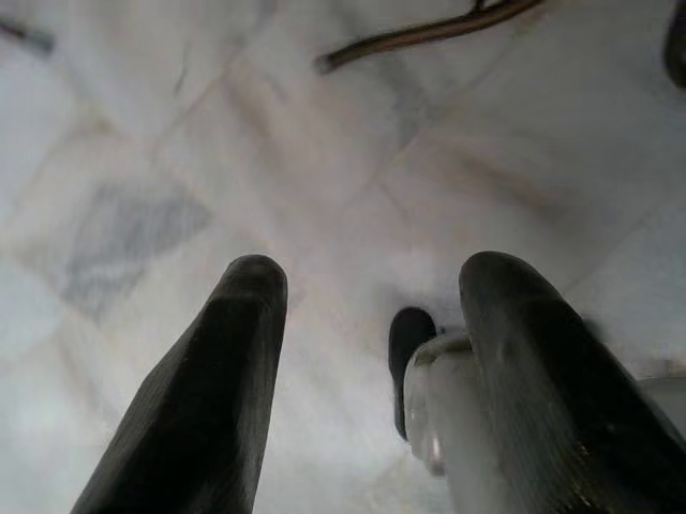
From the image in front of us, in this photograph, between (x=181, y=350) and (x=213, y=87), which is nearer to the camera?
(x=181, y=350)

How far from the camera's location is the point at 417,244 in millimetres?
647

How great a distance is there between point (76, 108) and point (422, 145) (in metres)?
0.54

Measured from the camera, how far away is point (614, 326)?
639 millimetres

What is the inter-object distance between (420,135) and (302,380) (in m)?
0.41

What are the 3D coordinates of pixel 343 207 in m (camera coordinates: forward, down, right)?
(0.652, -0.073, -0.004)

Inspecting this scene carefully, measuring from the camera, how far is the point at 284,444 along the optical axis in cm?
64.3

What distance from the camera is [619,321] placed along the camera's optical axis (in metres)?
0.64

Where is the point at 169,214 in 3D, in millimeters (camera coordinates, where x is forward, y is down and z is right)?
(657, -63, -266)

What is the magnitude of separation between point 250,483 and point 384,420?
2.005 feet

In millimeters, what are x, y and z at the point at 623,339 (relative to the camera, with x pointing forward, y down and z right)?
(637, 123, 407)

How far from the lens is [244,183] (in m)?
0.66

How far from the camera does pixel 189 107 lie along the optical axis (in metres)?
0.66

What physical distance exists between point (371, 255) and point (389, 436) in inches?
10.56

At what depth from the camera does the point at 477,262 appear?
0.327 feet

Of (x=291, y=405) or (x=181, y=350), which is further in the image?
(x=291, y=405)

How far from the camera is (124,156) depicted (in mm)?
663

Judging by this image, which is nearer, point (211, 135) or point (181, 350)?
point (181, 350)

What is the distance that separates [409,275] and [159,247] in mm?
379

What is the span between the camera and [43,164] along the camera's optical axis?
0.67 metres

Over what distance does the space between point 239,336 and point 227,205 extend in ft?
2.03
